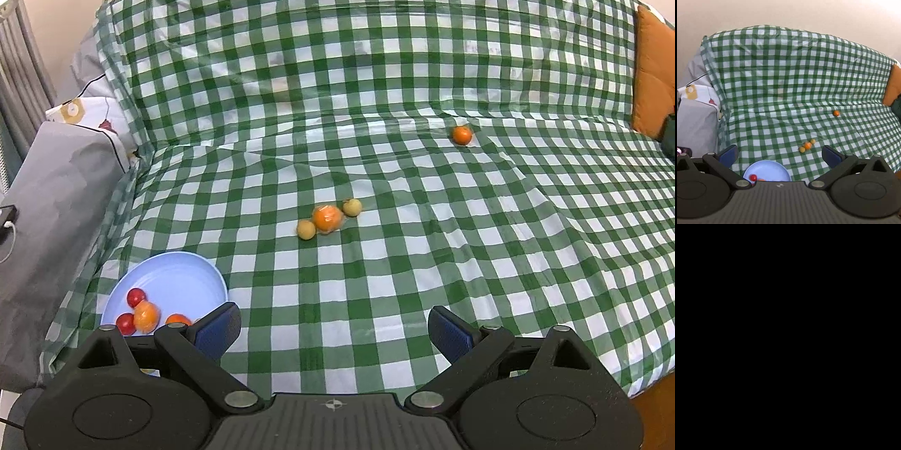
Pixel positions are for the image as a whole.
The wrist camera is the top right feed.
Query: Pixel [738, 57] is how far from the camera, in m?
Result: About 0.567 m
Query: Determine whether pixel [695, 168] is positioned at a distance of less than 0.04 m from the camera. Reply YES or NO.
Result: NO
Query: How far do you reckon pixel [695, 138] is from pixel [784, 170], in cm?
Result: About 38.4 cm
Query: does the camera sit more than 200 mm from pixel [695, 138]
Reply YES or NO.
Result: YES
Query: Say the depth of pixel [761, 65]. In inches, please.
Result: About 24.8 in
